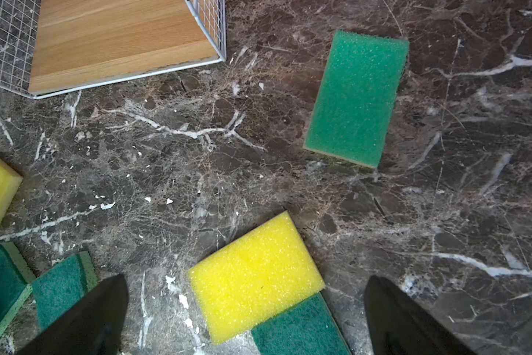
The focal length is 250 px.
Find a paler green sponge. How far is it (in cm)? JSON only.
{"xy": [358, 97], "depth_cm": 23.5}
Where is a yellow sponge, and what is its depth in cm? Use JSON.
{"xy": [254, 275], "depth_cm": 22.9}
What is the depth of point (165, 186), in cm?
29.2
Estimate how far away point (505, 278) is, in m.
0.200
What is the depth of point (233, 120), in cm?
28.5
